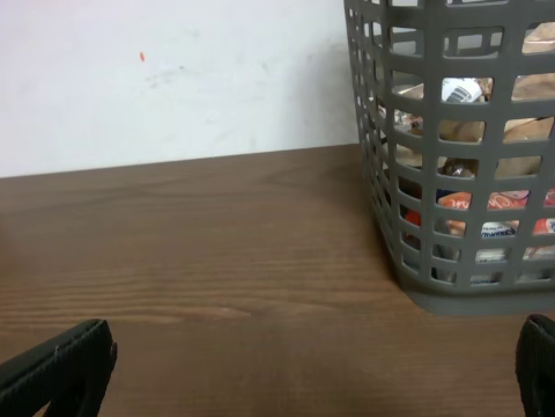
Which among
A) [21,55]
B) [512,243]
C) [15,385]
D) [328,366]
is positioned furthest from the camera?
[21,55]

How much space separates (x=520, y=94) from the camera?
7.32 inches

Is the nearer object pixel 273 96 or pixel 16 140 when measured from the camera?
pixel 273 96

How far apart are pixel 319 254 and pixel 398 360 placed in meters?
0.139

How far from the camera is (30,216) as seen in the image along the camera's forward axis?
1.723 feet

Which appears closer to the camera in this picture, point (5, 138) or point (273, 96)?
point (273, 96)

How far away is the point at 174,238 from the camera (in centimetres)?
44.1

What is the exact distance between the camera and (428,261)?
26.3 cm

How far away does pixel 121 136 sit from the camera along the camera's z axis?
616 millimetres

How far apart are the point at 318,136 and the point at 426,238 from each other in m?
0.385

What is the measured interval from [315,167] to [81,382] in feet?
1.606

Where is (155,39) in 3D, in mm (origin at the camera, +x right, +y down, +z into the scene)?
(-174, -240, 539)

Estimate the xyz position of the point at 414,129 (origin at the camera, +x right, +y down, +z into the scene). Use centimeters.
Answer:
(8.1, -4.7, 21.9)

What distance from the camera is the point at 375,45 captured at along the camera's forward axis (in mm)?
229

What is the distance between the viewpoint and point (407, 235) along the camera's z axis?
0.915ft

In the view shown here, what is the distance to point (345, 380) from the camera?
263mm

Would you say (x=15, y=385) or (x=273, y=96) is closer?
(x=15, y=385)

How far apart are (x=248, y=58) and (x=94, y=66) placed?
0.228 m

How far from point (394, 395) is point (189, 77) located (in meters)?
0.498

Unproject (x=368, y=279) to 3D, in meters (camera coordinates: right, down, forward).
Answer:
(0.084, 0.066, 0.346)

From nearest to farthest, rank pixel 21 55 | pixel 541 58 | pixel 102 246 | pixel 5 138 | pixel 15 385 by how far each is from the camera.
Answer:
pixel 15 385, pixel 541 58, pixel 102 246, pixel 21 55, pixel 5 138

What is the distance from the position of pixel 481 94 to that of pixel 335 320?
20.0 cm

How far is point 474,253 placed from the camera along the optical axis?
0.807 ft
